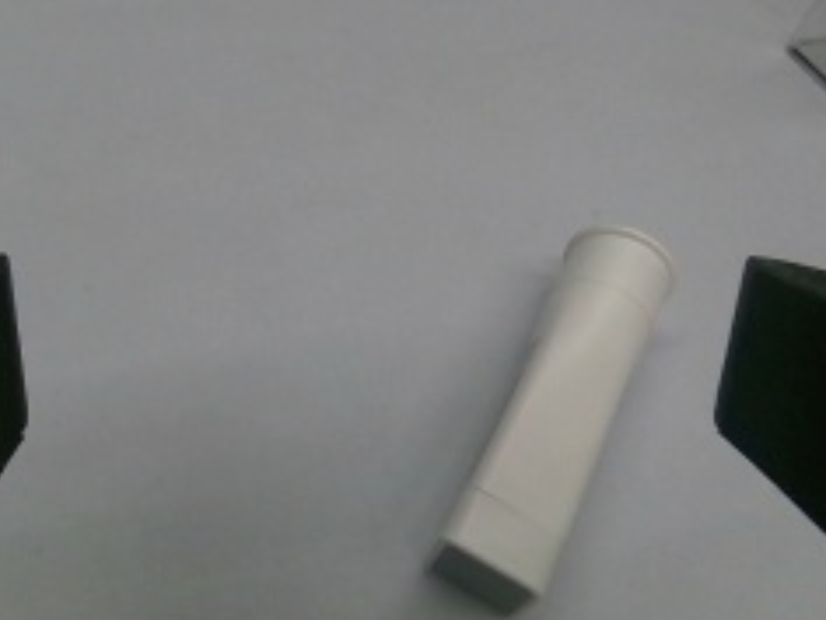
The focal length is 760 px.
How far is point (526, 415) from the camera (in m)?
0.154
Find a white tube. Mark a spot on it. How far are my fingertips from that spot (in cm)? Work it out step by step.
Where the fingertips would meet: at (390, 294), depth ≈ 11.2 cm
White tube: at (554, 415), depth ≈ 15.4 cm
Forward = object depth - fingertip depth = 15.4 - 11.2 = 4.2 cm
Right of the fingertips ≈ 3.7 cm
Down from the fingertips ≈ 2.5 cm
Total distance = sqrt(forward^2 + right^2 + down^2) = sqrt(4.2^2 + 3.7^2 + 2.5^2) = 6.1 cm
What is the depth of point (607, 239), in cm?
18.0
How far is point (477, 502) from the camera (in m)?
0.143
